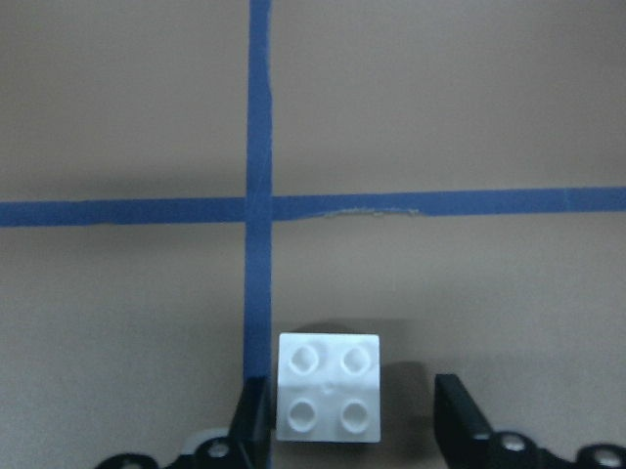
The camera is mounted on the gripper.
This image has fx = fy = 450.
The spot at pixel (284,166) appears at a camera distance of 17.7 cm.
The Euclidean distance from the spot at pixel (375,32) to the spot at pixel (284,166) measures 7.1 cm.
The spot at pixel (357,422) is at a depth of 13.5 cm.
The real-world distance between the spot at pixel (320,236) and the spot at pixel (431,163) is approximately 5.3 cm.
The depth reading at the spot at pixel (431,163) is 17.7 cm.
